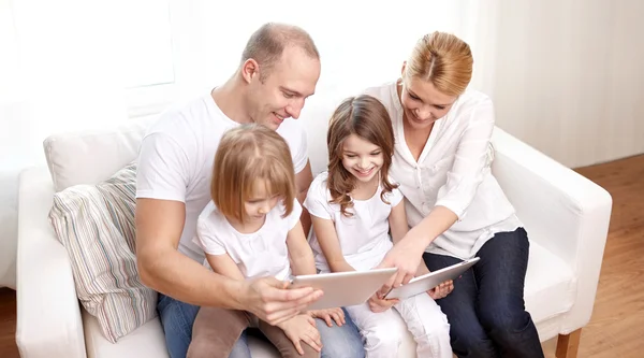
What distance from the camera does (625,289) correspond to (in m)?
2.67

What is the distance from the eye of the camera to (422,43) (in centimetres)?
191

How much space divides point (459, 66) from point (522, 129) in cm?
156

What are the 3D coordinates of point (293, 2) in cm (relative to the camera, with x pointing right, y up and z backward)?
(-10, 61, -259)

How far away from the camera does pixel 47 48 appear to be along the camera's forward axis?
235cm

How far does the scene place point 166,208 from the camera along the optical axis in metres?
1.71

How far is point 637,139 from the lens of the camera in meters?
3.62

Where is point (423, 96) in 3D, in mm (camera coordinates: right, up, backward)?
(259, 211, -1908)

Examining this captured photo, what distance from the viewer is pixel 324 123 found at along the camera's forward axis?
2.28m

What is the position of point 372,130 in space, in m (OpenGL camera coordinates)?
(0.13, 0.12, -1.87)

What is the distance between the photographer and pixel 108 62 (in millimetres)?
2432

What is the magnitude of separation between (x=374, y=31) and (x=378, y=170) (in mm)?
955

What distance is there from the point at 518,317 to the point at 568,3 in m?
1.76

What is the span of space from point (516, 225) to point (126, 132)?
114cm

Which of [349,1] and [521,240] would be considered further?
[349,1]

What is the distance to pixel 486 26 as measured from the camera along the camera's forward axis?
2988 mm

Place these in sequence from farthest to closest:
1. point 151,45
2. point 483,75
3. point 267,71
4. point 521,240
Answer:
point 483,75
point 151,45
point 521,240
point 267,71

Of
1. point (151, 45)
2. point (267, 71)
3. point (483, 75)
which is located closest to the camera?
point (267, 71)

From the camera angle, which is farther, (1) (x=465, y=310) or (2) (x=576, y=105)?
(2) (x=576, y=105)

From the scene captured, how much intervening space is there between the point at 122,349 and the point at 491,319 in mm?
916

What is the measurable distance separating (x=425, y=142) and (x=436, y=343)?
0.56 metres

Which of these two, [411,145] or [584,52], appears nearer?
[411,145]

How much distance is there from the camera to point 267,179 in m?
1.62
